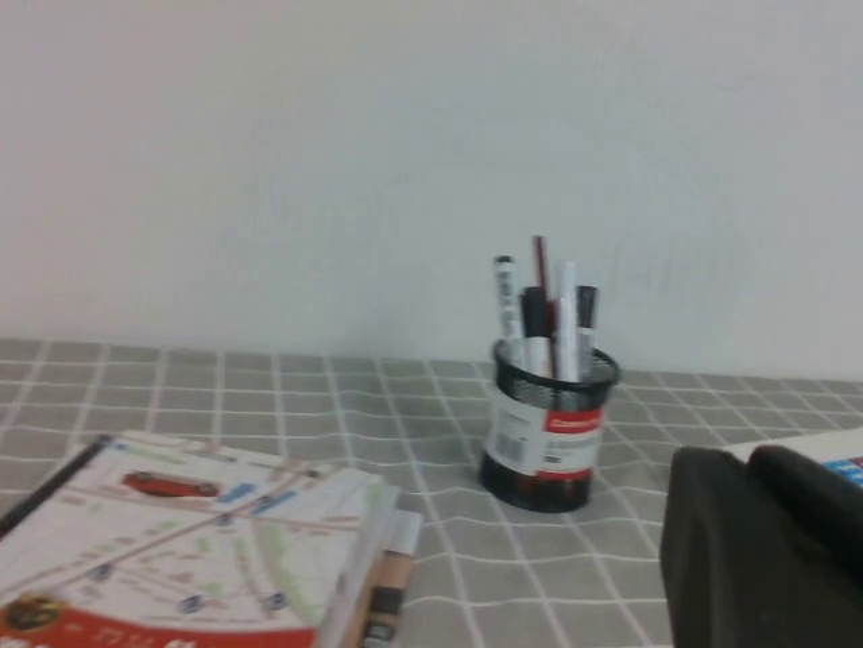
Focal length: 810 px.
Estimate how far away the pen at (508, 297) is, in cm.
56.9
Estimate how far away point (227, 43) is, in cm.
65.2
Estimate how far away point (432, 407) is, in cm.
68.7
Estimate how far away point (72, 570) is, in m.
0.403
